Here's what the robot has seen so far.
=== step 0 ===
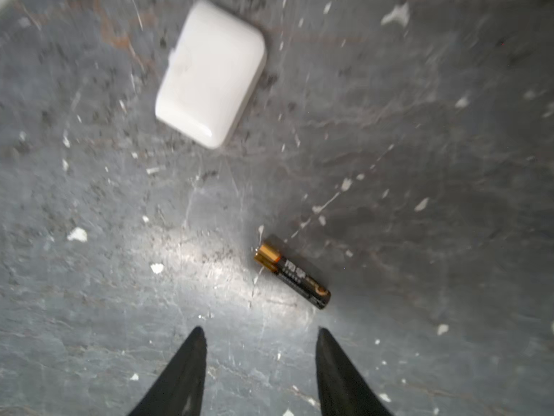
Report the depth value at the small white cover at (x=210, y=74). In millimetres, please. 110
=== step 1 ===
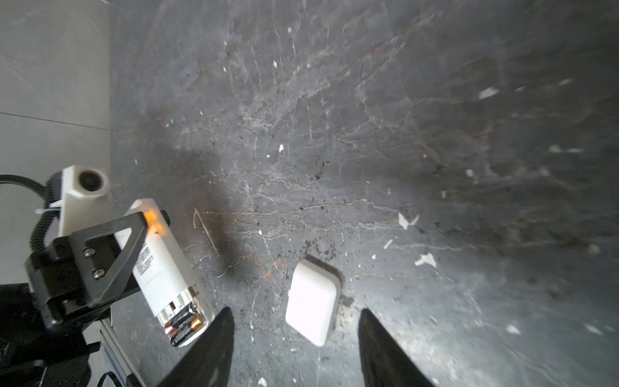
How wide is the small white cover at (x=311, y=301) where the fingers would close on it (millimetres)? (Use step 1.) 40
